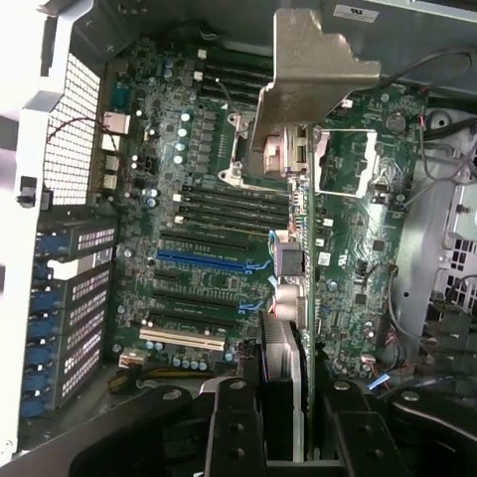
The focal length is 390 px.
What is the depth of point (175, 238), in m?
0.39
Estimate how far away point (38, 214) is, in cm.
24.2
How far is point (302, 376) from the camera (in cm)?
12.1
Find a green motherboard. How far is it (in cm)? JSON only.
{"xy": [195, 270], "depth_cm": 40.0}
